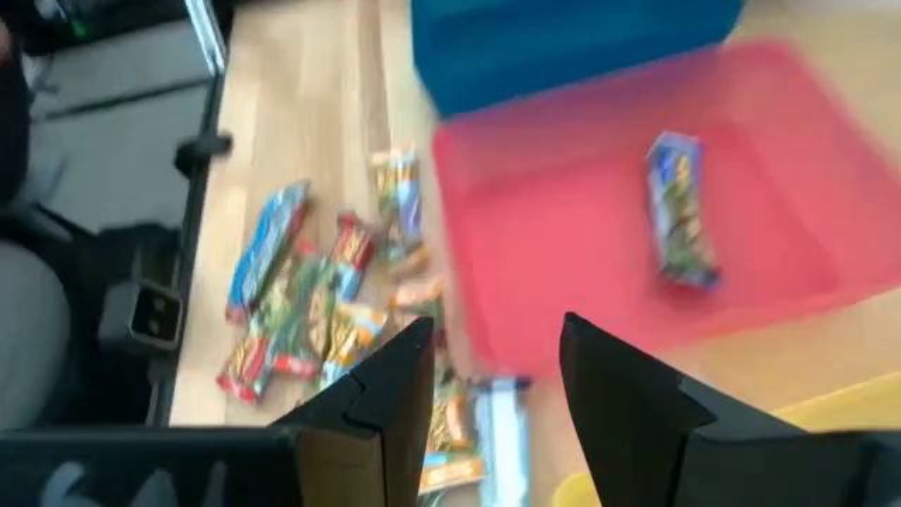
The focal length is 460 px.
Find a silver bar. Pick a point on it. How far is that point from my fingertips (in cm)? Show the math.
Where the fingertips would meet: at (497, 333), depth ≈ 10.9 cm
Silver bar: at (493, 421), depth ≈ 27.4 cm
Forward = object depth - fingertip depth = 27.4 - 10.9 = 16.5 cm
Right of the fingertips ≈ 1.3 cm
Down from the fingertips ≈ 8.1 cm
Straight-line distance = √(forward² + right² + down²) = √(16.5² + 1.3² + 8.1²) = 18.4 cm
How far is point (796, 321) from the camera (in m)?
0.28
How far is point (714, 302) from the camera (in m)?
0.30
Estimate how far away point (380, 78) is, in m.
0.46
